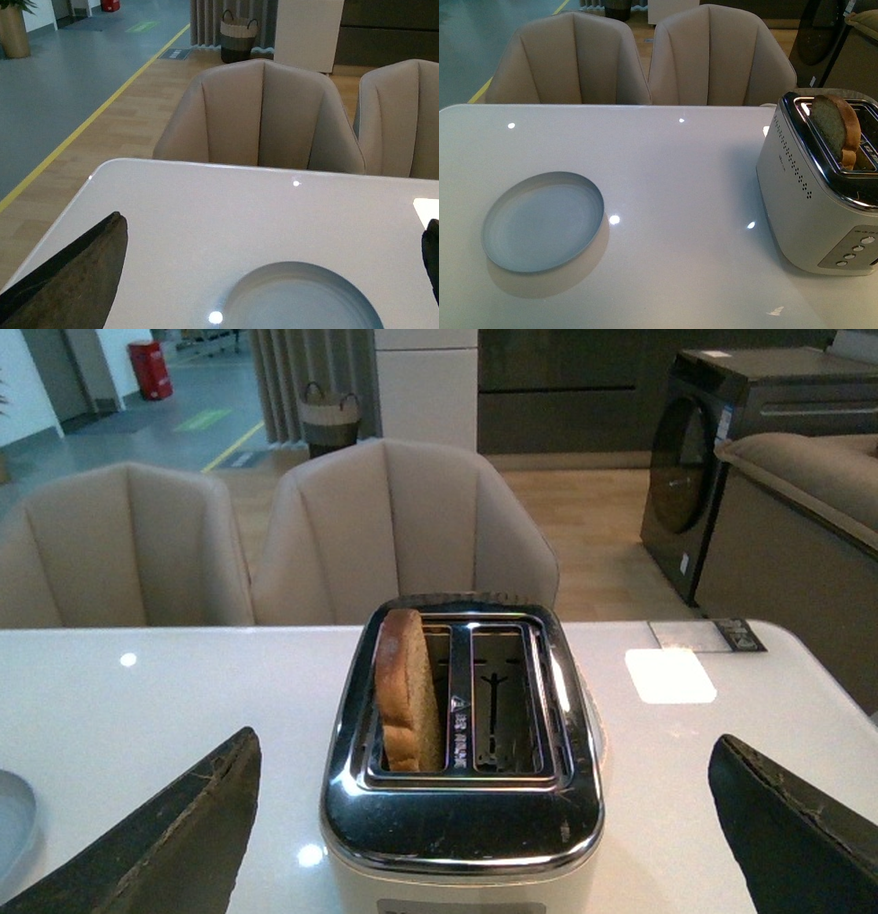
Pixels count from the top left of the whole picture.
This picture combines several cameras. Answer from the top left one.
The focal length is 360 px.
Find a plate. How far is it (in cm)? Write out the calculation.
Position in the image: (303, 312)
Opposite edges: (222, 312), (375, 312)
Apparent size = 375 - 222 = 153 px
Physical size ~ 19.4 cm
Distance from the camera = focal length * physical size / apparent size = 360 * 19.4 / 153 = 45.6 cm
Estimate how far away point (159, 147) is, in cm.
81.7
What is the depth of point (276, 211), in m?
0.655
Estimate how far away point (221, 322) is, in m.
0.442
